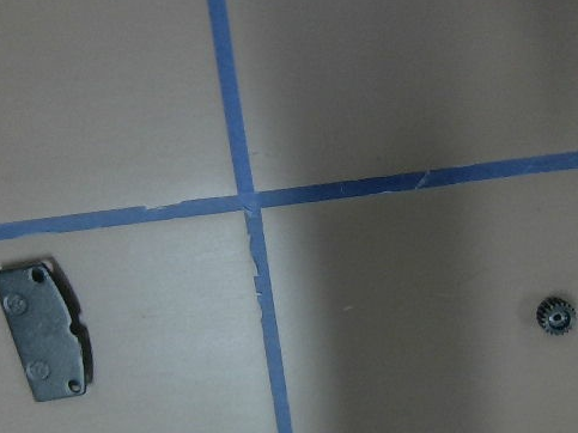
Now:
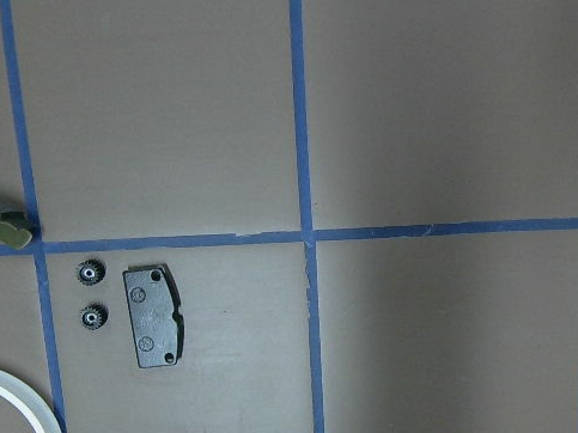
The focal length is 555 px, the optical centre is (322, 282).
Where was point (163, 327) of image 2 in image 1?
[59, 345]
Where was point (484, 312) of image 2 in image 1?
[507, 292]
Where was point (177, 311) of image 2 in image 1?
[77, 321]
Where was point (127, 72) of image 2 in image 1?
out of view
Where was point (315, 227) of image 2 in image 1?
[257, 189]
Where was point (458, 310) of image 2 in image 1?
[471, 291]
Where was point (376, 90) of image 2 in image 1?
out of view
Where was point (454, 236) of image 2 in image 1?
[459, 186]
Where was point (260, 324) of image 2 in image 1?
[195, 331]
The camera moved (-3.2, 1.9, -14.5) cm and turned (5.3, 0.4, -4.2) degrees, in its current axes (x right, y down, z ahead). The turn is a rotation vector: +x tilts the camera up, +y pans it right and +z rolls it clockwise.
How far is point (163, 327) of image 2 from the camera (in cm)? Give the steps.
Same point in image 1: (59, 345)
Lens distortion: small
With the camera's turn undone = (59, 345) rotated by (-5.3, -0.4, 4.2) degrees = (45, 378)
Disparity in x = 45 - 163 = -118 px
Pixels from centre = 45 - 322 = -277 px
Depth = (focal length · move right - pixels from centre · move ahead) / disparity = (555 · (-3.2) - (-277) · (-14.5)) / (-118) = (-1776 - 4016.5) / (-118) = -5792.5 / (-118) = 49.1 cm
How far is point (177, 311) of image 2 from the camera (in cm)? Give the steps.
Same point in image 1: (77, 321)
Lens distortion: small
With the camera's turn undone = (77, 321) rotated by (-5.3, -0.4, 4.2) degrees = (66, 355)
Disparity in x = 66 - 177 = -111 px
Pixels from centre = 66 - 322 = -256 px
Depth = (focal length · move right - pixels from centre · move ahead) / disparity = (555 · (-3.2) - (-256) · (-14.5)) / (-111) = (-1776 - 3712) / (-111) = -5488 / (-111) = 49.4 cm
